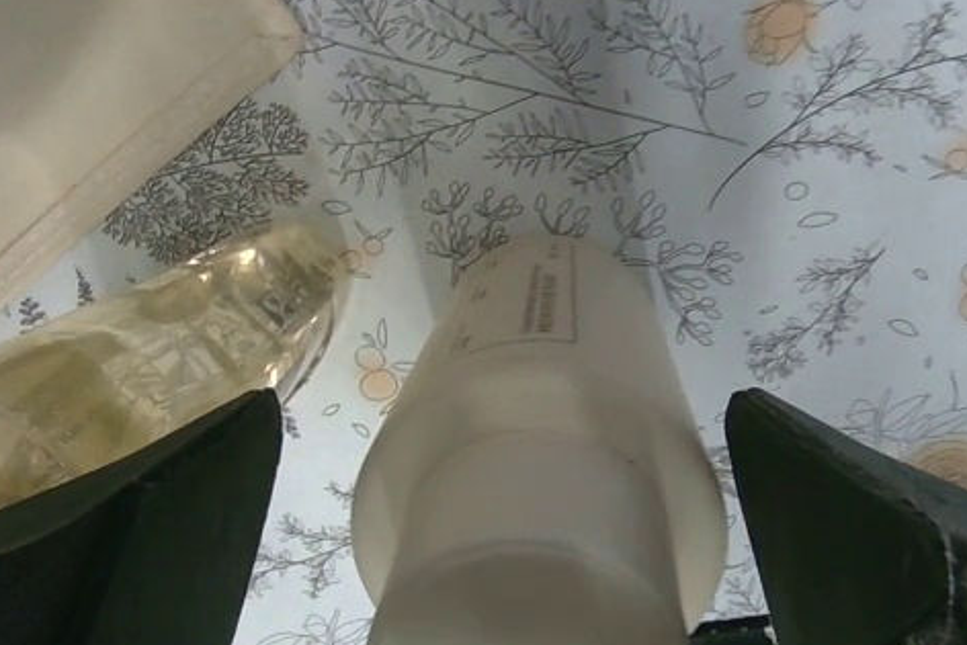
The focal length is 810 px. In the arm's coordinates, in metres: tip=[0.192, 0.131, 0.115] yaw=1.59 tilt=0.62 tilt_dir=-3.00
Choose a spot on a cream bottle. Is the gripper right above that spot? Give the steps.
Cream bottle: at (543, 525)
Going straight down, the gripper lands at: (505, 408)
Gap right in the picture ≈ 0.009 m
Gap up in the picture ≈ 0.001 m
Picture right, in the arm's axes = (cos(yaw), sin(yaw)) = (cos(1.59), sin(1.59)) = (-0.019, 1.000)
Picture up, in the arm's axes = (-sin(yaw), cos(yaw)) = (-1.000, -0.019)
Move = gap right × picture right + gap up × picture up = 0.009 × (-0.019, 1.000) + 0.001 × (-1.000, -0.019) = (-0.001, 0.009) m
New position = tip + move = (0.192, 0.131) + (-0.001, 0.009) = (0.191, 0.140) m
Distance to move = √((-0.001)² + 0.009²) = 0.009 m
Lined up (within 0.02 m)? 0.009 < 0.02, so yes
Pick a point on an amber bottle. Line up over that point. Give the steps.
Amber bottle: at (93, 381)
Going straight down, the gripper lands at: (505, 408)
Gap right in the picture ≈ -0.068 m
Gap up in the picture ≈ 0.011 m
Picture right, in the arm's axes = (cos(yaw), sin(yaw)) = (cos(1.59), sin(1.59)) = (-0.019, 1.000)
Picture up, in the arm's axes = (-sin(yaw), cos(yaw)) = (-1.000, -0.019)
Move = gap right × picture right + gap up × picture up = -0.068 × (-0.019, 1.000) + 0.011 × (-1.000, -0.019) = (-0.010, -0.068) m
New position = tip + move = (0.192, 0.131) + (-0.010, -0.068) = (0.182, 0.063) m
Distance to move = √((-0.010)² + (-0.068)²) = 0.069 m
Lined up already (within 0.02 m)? 0.069 ≥ 0.02, so no
